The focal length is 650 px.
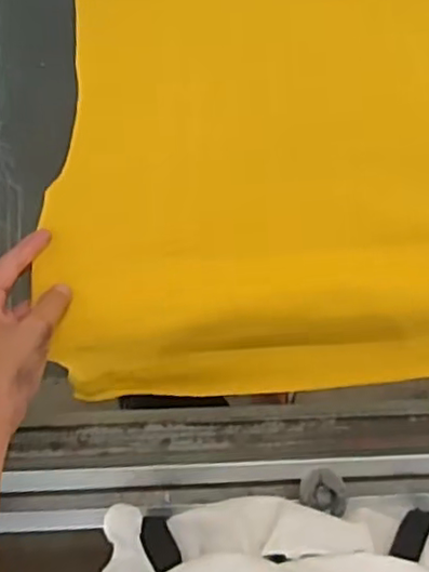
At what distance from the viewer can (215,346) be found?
23.16 inches

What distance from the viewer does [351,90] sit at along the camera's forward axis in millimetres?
565

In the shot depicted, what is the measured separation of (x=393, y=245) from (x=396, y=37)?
190 millimetres

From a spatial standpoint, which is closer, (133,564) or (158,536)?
(158,536)

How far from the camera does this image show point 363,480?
609 millimetres

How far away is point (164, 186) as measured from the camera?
0.58m

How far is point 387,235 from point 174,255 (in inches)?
7.46

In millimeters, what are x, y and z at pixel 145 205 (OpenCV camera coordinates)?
(-58, -72, 576)

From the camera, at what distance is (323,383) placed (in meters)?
0.59

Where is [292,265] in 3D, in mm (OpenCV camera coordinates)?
(72, -20, 588)

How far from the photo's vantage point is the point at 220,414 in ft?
2.01

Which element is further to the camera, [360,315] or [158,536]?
[360,315]

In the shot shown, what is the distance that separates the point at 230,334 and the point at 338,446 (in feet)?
0.46

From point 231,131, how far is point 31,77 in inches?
7.36

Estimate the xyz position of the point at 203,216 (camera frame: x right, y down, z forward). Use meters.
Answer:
(-0.008, -0.063, 0.581)

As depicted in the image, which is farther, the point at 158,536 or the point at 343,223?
the point at 343,223

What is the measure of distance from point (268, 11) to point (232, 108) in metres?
0.09

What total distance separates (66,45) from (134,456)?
0.38 m

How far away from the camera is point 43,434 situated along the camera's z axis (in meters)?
0.62

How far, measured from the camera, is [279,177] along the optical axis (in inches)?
22.80

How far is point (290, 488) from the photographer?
59.7cm
